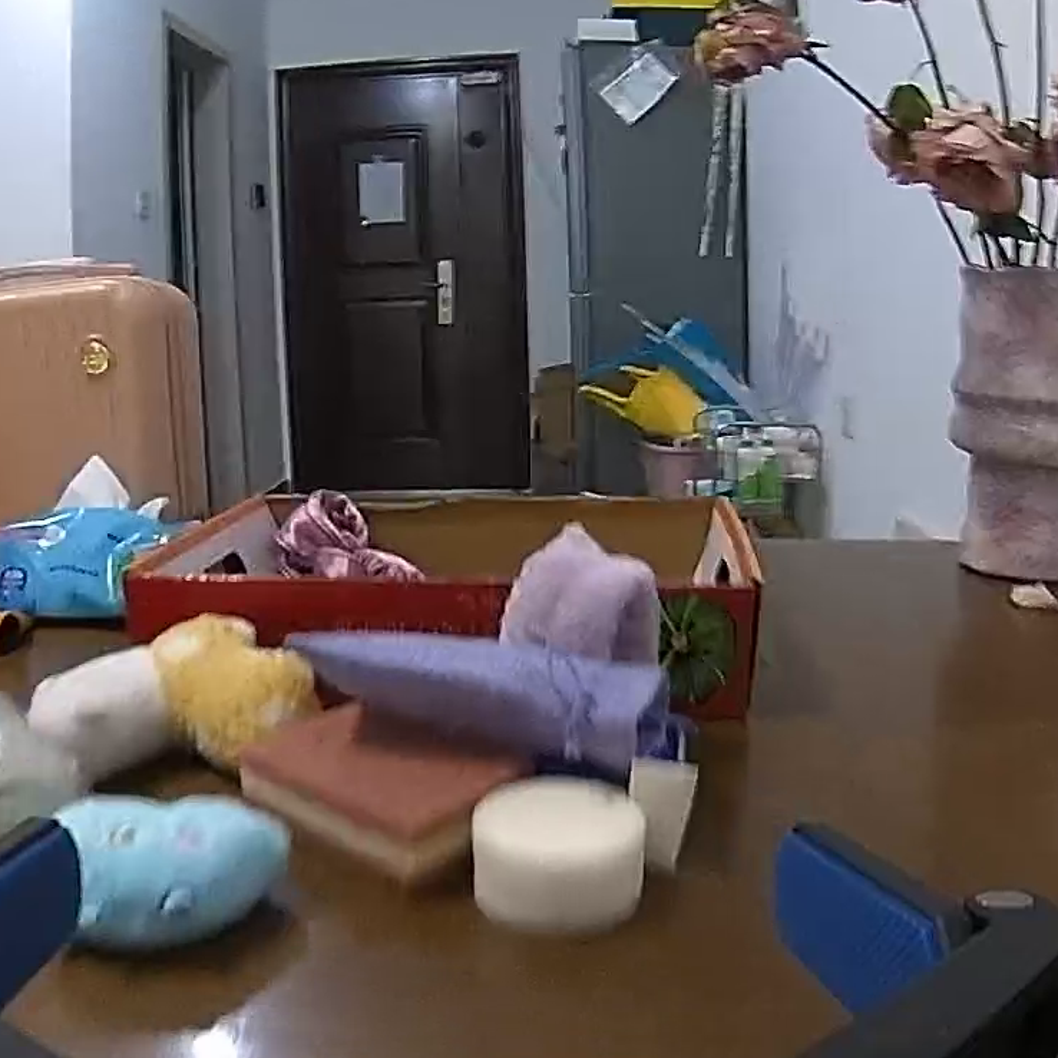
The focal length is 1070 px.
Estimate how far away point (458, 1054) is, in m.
0.287
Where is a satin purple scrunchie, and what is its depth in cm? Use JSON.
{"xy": [321, 544], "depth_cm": 71.8}
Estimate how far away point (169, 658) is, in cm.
48.4
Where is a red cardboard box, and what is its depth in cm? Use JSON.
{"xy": [472, 544], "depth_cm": 74.8}
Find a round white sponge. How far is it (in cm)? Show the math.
Location: (559, 847)
Edges: (473, 855), (644, 855)
Size in pixels = 644 − 473 = 171 px
True size ≈ 5.8 cm
Distance = focal length × true size / size in pixels = 1070 × 5.8 / 171 = 36.3 cm
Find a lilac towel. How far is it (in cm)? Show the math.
Location: (591, 602)
Edges: (516, 578), (658, 603)
Size in pixels = √((658 − 516)² + (603 − 578)²) = 144 px
True size ≈ 6.3 cm
Distance = focal length × true size / size in pixels = 1070 × 6.3 / 144 = 46.8 cm
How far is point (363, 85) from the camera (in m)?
4.802
